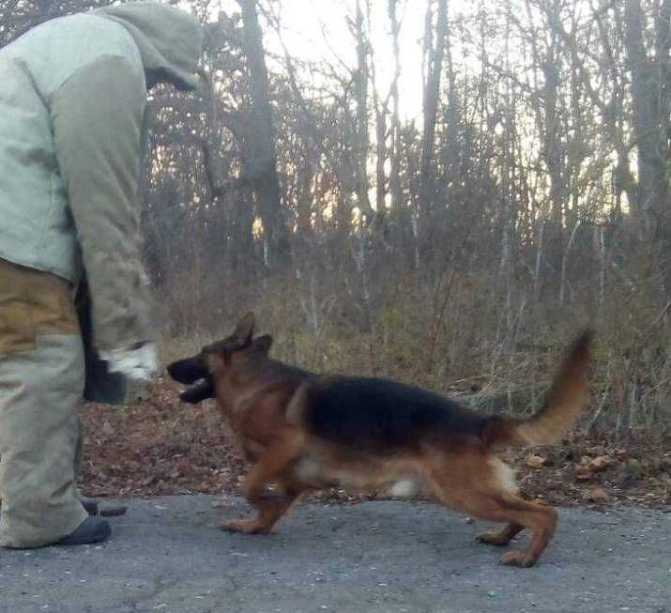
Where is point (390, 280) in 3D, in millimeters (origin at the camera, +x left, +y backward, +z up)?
(-510, -8914, 242)

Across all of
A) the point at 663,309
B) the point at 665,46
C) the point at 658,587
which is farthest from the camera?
the point at 665,46

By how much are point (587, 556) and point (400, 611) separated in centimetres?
126

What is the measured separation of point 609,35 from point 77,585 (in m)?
8.60

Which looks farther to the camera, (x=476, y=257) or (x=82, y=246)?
(x=476, y=257)

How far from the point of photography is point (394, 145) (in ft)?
32.3

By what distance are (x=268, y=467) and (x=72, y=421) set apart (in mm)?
1025

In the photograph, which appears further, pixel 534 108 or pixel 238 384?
pixel 534 108

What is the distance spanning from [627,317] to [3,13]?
29.4ft

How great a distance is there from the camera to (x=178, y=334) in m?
11.0

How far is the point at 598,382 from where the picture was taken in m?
7.38

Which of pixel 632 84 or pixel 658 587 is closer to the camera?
pixel 658 587

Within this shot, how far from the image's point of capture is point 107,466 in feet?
21.7

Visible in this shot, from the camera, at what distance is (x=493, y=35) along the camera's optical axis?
11.4 m

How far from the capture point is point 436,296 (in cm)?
826

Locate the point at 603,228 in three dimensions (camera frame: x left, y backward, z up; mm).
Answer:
(-2353, -8492, 683)

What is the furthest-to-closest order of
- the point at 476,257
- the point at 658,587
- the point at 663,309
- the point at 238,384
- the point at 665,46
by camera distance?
the point at 665,46 > the point at 476,257 > the point at 663,309 > the point at 238,384 > the point at 658,587

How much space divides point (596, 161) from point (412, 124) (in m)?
2.13

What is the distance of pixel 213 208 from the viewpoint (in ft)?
49.3

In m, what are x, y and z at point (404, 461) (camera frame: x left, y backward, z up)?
(-0.34, -4.77, -0.76)

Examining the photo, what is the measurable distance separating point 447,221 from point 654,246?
212 centimetres

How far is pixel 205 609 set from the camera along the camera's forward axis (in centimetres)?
379

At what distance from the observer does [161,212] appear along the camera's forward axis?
610 inches
